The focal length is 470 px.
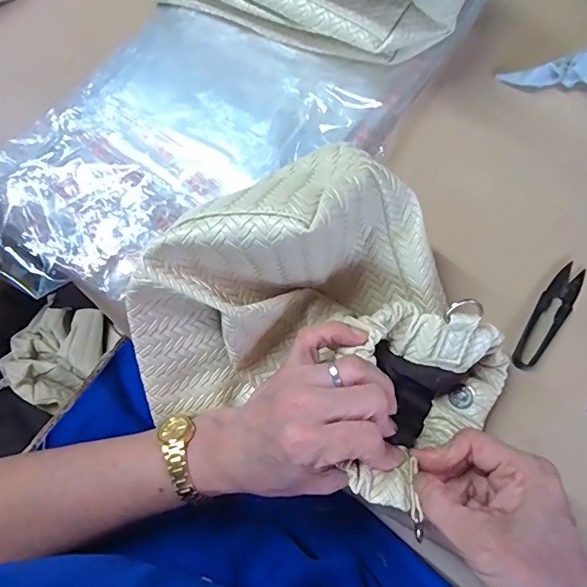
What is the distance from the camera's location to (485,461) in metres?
0.286

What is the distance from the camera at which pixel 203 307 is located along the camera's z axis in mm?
325

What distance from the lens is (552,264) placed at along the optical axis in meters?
0.388

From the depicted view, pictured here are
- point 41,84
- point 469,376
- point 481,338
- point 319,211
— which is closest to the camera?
point 319,211

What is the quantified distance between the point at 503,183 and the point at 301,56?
0.726 feet

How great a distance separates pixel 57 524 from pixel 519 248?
40.0 centimetres

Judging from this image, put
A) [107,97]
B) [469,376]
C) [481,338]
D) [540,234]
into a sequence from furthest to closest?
[107,97] → [540,234] → [469,376] → [481,338]

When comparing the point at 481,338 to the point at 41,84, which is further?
the point at 41,84

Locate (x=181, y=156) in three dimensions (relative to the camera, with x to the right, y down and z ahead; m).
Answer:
(-0.099, -0.121, 0.419)

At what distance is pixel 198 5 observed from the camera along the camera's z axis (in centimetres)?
47.0

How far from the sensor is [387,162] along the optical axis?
41.2 centimetres

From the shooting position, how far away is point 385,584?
1.271 ft

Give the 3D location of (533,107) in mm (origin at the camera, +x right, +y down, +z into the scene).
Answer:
(223, -173, 441)

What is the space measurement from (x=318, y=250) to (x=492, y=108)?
268mm

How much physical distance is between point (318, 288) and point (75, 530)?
0.752 ft

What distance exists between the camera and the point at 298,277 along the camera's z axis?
323 mm

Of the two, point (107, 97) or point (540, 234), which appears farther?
point (107, 97)

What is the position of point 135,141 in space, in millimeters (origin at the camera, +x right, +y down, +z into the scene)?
(-140, -134, 419)

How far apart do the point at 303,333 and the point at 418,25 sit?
28.0 cm

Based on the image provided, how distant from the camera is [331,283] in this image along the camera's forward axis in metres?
0.352

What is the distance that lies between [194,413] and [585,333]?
0.307 metres

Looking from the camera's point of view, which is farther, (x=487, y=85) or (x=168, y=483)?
(x=487, y=85)

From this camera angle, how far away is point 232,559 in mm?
360
